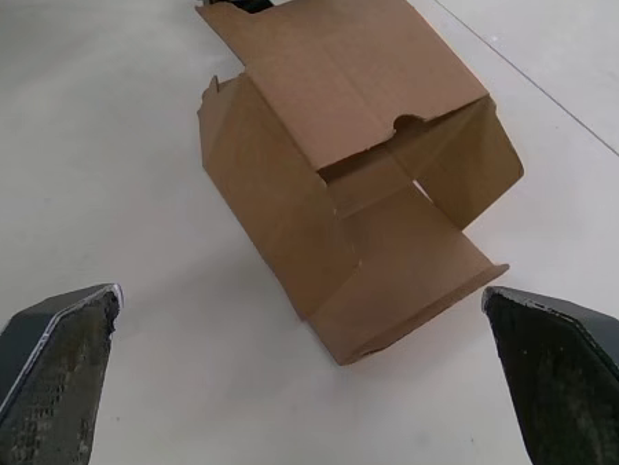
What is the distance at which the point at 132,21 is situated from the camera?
34.1 cm

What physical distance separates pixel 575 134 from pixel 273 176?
0.692 feet

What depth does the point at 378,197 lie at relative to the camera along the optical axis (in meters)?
0.288

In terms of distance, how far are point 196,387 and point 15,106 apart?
0.194 m

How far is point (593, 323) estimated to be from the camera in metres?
0.077

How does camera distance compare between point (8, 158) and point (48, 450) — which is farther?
point (8, 158)

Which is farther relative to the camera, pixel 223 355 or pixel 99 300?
pixel 223 355

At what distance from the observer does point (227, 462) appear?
0.210m

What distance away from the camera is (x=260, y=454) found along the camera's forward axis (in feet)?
0.701

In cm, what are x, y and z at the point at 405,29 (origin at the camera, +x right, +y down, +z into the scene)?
(4.3, -9.2, 25.5)

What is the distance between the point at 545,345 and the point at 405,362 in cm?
16.3

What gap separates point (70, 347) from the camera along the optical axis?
3.00 inches

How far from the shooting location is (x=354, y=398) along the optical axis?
0.755 ft

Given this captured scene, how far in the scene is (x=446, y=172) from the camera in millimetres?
277

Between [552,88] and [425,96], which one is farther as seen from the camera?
[552,88]

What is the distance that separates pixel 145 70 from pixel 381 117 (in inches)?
6.58

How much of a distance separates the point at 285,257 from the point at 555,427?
174 mm

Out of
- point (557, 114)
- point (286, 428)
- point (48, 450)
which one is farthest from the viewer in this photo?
point (557, 114)

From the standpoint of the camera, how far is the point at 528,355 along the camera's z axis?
8.8cm

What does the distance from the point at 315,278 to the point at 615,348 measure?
0.534 ft

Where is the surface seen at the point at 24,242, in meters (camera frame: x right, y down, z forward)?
(-0.139, 0.005, 0.253)

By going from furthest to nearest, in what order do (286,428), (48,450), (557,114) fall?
1. (557,114)
2. (286,428)
3. (48,450)

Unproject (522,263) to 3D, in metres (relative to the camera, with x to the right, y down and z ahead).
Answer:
(0.108, 0.016, 0.281)
